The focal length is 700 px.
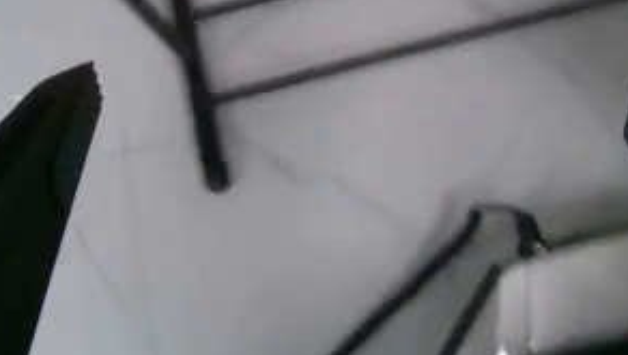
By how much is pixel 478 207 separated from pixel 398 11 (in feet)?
1.06

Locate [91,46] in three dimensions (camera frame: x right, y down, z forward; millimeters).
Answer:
(-354, -210, 1087)

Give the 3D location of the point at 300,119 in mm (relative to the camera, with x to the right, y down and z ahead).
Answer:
(-20, -90, 1062)

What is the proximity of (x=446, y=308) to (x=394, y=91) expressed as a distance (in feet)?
1.07

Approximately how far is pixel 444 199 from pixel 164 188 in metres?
0.42

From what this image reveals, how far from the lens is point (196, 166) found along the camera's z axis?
3.485 ft

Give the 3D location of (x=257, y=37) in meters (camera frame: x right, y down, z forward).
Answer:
(-0.089, -0.221, 1.079)

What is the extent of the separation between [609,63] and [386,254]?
45.1cm

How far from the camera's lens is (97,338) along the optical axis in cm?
104.4

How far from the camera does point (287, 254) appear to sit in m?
1.04

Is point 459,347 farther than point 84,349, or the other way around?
point 84,349

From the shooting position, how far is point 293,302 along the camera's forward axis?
40.61 inches

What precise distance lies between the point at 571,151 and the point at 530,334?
0.39 m

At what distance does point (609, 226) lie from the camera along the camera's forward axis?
102.3cm

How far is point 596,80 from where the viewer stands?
1050 millimetres

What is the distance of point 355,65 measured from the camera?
41.86 inches

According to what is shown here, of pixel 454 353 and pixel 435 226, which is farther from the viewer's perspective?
pixel 435 226

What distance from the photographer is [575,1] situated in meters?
1.06

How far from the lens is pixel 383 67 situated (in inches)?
41.87

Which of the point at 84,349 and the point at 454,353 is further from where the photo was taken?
the point at 84,349

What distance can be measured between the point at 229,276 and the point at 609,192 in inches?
22.63
